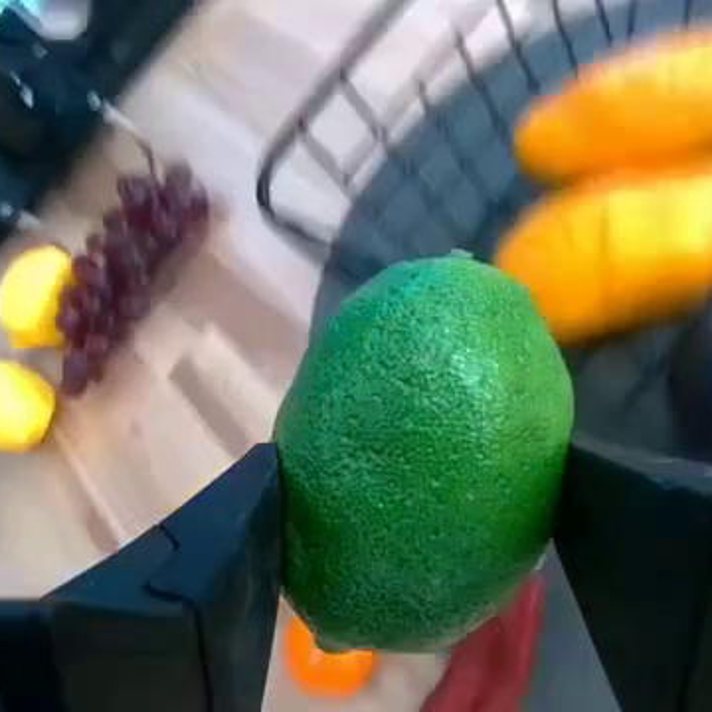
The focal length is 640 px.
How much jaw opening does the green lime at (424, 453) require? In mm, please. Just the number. 43
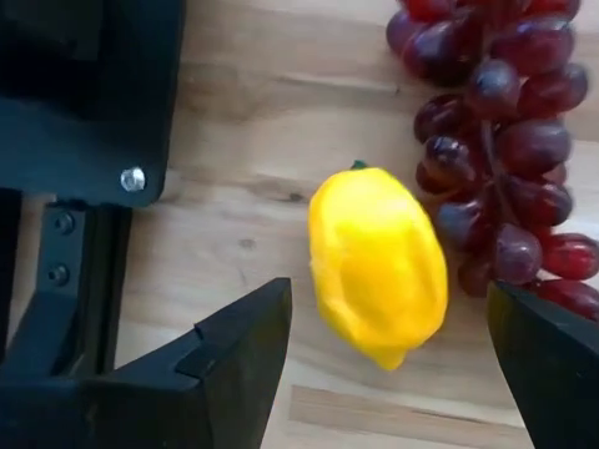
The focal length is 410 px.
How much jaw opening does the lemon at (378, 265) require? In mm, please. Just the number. 61
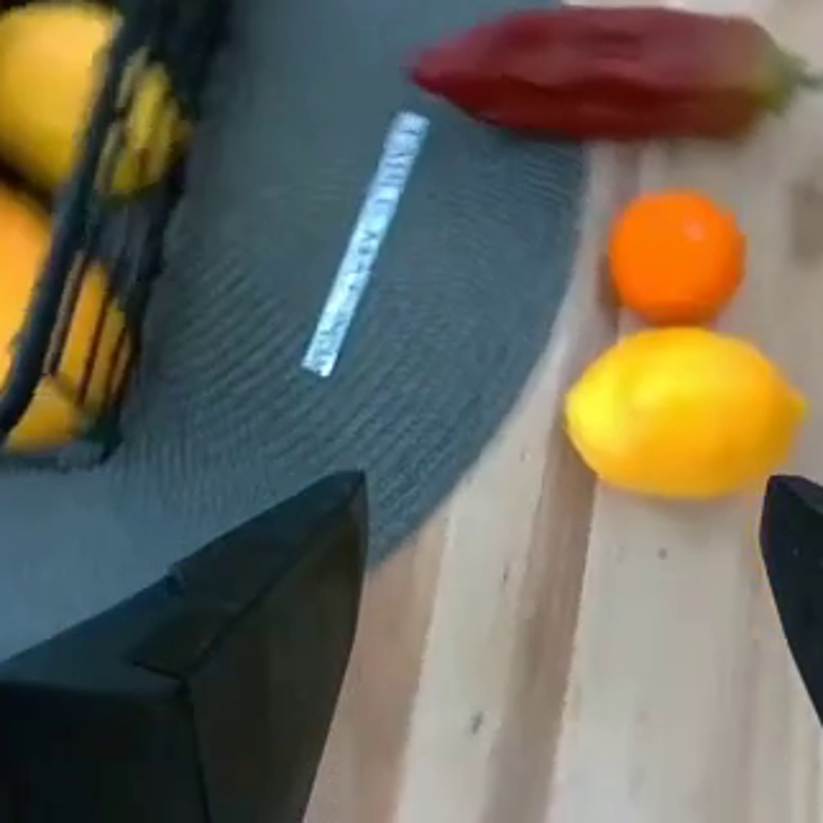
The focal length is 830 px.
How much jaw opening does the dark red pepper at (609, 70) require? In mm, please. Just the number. 41
